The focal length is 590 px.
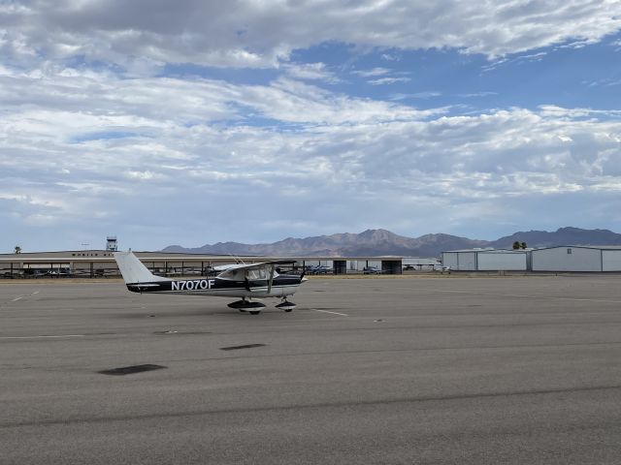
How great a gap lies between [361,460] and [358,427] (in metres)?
1.27

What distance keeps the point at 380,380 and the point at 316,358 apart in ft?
8.92

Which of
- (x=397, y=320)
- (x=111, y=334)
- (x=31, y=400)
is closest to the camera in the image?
(x=31, y=400)

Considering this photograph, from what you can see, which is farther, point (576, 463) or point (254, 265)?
point (254, 265)

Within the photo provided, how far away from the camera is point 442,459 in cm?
644

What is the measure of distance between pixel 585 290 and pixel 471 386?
39.9 meters

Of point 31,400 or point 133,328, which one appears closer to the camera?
point 31,400

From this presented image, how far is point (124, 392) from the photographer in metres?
9.82

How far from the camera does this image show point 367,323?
21250 mm

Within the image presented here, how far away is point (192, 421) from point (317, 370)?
4191 millimetres

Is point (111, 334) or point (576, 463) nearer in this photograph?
point (576, 463)

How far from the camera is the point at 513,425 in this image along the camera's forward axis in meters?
7.75

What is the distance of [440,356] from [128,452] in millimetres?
8537

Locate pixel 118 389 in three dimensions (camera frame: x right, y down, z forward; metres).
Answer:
(-3.27, 2.69, 10.05)

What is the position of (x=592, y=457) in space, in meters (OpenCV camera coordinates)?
(3.11, 2.49, 6.50)

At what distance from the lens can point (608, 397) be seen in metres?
9.38

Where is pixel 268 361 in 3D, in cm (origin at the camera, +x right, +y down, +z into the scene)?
(-92, 284, 1291)

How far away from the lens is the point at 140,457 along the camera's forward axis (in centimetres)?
651

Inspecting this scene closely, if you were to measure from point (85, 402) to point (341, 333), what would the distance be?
397 inches

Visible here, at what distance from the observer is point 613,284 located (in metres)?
56.8

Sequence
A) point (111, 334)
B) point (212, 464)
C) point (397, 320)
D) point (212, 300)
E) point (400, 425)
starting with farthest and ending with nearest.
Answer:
point (212, 300) → point (397, 320) → point (111, 334) → point (400, 425) → point (212, 464)

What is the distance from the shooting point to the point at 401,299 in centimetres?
3466

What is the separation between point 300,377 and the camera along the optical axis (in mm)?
11070
